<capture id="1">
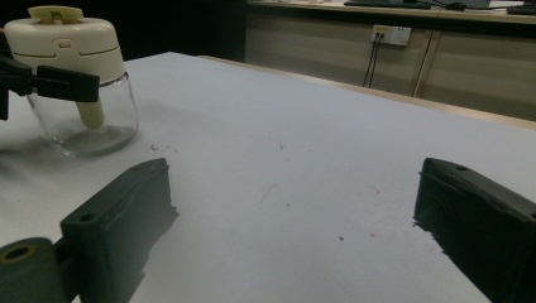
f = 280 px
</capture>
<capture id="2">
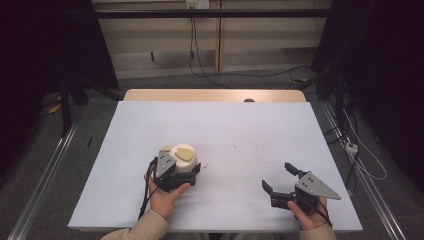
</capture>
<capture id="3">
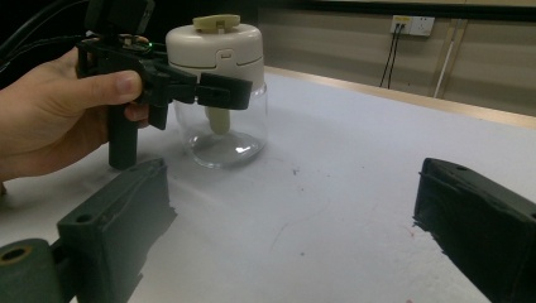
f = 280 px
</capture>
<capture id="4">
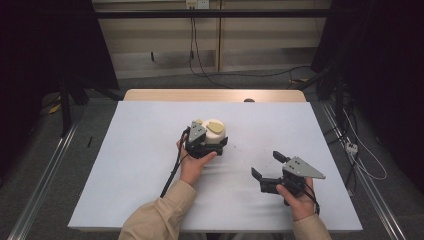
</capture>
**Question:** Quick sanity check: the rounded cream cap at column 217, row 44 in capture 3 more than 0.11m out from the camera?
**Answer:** yes

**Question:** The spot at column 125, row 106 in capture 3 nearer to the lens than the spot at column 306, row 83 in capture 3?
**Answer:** yes

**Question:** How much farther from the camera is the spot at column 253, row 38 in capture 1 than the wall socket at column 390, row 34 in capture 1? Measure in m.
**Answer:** It's 0.368m farther away.

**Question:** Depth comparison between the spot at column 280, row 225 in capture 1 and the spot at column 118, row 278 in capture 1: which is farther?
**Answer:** The spot at column 280, row 225 in capture 1.

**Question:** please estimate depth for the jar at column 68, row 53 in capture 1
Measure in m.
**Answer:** About 0.216m.

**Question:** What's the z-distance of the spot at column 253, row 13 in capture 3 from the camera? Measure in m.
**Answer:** Maybe 1.298m.

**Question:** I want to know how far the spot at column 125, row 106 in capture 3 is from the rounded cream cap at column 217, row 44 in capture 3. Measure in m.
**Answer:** That's roughly 0.088m.

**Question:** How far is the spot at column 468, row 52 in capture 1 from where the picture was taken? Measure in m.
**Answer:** Close to 1.204m.

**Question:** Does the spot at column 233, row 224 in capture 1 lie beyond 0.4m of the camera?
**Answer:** no

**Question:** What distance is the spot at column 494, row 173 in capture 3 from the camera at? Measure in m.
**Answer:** The spot at column 494, row 173 in capture 3 sits about 0.242m away.

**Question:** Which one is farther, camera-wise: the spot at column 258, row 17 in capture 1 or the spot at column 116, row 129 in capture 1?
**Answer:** The spot at column 258, row 17 in capture 1 is further.

